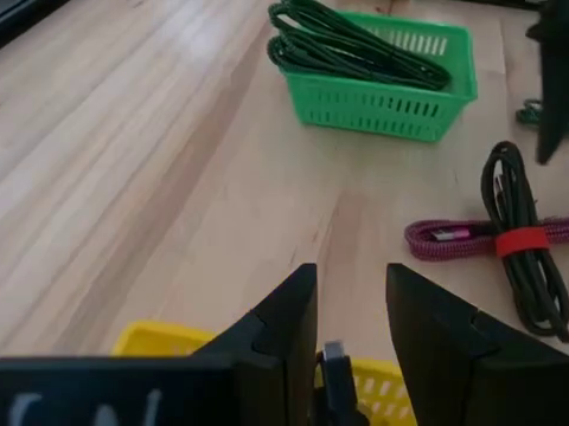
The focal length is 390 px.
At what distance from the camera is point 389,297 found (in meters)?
0.095

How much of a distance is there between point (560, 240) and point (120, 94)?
0.393 meters

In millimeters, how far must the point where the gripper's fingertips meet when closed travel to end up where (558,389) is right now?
71

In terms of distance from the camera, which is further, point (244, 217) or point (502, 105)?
point (502, 105)

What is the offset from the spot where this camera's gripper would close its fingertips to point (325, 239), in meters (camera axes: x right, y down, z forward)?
(0.009, -0.001, 0.160)

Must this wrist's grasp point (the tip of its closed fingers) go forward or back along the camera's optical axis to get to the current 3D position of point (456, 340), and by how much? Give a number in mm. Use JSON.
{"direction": "back", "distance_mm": 47}

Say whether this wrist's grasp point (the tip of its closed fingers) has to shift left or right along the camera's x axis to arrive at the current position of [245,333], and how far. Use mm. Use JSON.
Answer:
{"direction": "left", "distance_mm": 27}

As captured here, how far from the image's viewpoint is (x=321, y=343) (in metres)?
0.223

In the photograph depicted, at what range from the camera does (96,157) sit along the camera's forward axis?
0.326 meters

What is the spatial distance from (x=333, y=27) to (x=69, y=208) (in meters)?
0.239

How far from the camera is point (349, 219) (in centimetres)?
27.8

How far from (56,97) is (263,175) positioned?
0.222 meters

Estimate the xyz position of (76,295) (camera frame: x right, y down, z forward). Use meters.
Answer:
(-0.129, 0.051, 0.250)

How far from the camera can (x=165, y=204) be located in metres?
0.293

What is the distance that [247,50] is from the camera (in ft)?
1.387

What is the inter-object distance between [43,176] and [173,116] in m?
0.114

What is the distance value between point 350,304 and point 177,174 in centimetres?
17.0

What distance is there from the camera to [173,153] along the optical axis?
0.326 m

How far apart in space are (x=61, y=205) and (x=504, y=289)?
1.041 feet

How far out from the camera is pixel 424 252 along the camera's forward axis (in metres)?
0.249

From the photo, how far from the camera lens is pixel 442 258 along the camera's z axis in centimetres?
25.1

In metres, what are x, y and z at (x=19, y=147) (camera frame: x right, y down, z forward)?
(-0.218, -0.054, 0.336)

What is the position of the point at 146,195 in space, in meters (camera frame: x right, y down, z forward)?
(-0.103, -0.013, 0.299)

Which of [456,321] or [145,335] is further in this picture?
[145,335]

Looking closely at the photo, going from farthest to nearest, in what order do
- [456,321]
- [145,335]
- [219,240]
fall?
[219,240]
[145,335]
[456,321]

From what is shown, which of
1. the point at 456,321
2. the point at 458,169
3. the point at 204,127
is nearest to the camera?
the point at 456,321

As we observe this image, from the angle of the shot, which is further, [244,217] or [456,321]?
[244,217]
